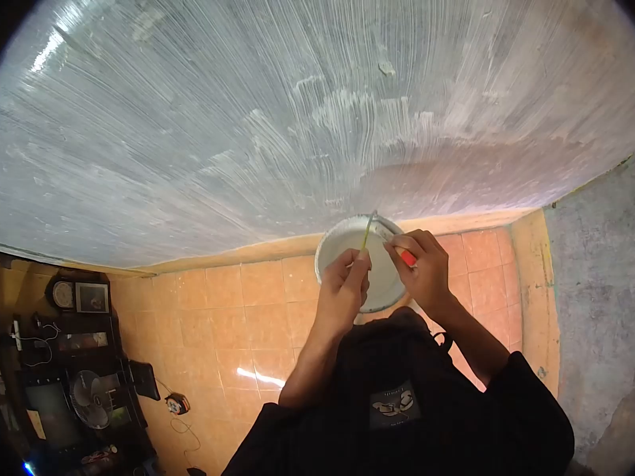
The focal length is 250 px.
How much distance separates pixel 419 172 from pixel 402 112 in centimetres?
26.7

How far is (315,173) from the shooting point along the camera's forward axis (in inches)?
21.88

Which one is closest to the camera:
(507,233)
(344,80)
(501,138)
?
(344,80)

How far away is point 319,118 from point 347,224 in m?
0.205

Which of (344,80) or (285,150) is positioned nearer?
(344,80)

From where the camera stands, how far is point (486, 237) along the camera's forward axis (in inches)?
54.74

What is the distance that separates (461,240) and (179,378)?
7.559 feet

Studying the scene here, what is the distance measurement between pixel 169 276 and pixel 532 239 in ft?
8.599

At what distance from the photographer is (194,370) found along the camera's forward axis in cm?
146.6

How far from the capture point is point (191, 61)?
208 millimetres

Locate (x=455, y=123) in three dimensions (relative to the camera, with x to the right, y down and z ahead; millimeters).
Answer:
(264, -225, 380)

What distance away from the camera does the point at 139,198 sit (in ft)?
1.641

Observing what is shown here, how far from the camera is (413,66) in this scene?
25.5cm

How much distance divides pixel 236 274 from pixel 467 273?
5.070 feet

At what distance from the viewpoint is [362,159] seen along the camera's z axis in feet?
1.676

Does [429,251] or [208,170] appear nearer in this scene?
[429,251]

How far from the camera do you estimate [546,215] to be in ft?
3.130

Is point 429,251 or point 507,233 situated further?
point 507,233

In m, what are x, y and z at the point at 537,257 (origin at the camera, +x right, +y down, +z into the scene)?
(1.408, 0.111, 1.092)

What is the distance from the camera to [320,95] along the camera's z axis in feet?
1.027

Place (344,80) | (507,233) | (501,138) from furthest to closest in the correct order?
(507,233) → (501,138) → (344,80)

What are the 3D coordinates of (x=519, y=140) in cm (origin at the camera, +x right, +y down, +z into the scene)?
(48.1, -24.4, 40.2)

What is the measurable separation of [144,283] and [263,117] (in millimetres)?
1977
